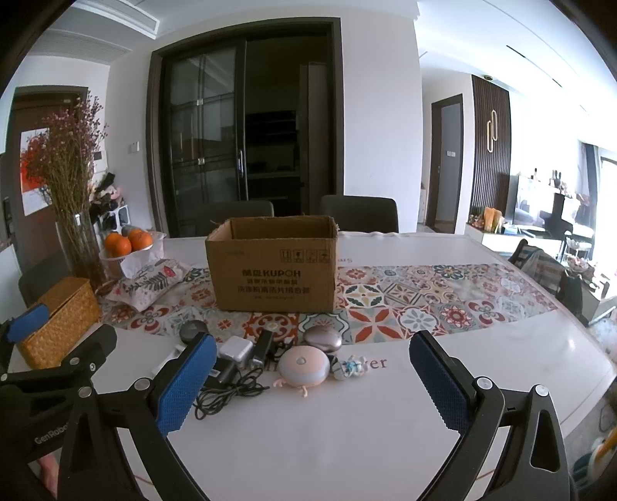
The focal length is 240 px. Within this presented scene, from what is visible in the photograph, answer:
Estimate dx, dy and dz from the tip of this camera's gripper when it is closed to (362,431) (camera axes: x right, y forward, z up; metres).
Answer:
(0.058, 0.099, -0.161)

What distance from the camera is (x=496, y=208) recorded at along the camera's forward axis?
2332 mm

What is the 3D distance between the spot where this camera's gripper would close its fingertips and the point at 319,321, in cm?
30.4

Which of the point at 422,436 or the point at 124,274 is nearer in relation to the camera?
the point at 422,436

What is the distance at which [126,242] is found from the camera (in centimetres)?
55.0

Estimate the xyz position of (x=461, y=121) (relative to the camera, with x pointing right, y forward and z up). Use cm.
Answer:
(192.6, 221.1, 185.7)

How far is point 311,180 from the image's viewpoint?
1.80m

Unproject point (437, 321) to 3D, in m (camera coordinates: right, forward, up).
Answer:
(0.241, 0.405, -0.108)

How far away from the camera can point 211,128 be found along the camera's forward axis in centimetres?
149.3

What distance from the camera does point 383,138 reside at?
56.98 inches

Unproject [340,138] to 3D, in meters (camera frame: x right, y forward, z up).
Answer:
(0.192, 1.451, 0.865)

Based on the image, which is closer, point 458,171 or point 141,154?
point 141,154

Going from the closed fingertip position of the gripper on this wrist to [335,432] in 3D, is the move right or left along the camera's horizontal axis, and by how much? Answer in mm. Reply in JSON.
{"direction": "right", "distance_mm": 26}

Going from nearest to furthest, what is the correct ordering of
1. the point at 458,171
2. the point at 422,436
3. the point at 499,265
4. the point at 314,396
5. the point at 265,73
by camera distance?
the point at 422,436 → the point at 314,396 → the point at 499,265 → the point at 265,73 → the point at 458,171

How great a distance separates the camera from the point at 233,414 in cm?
24.7

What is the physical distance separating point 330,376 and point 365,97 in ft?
5.55

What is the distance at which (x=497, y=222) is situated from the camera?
81.28 inches

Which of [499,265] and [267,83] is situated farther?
[267,83]

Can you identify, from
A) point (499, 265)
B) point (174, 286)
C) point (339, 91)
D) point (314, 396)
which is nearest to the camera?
point (314, 396)

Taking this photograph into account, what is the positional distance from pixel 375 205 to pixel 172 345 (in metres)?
0.96

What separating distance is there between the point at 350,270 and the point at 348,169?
1.17 meters

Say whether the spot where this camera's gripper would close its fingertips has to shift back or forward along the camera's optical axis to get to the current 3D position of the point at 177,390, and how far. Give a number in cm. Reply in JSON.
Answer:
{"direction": "back", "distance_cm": 6.2}

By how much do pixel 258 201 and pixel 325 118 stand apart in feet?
3.68

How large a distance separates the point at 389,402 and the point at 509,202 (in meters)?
3.33

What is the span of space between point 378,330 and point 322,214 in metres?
0.76

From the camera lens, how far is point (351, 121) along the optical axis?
1396 mm

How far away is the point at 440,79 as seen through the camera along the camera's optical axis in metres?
2.24
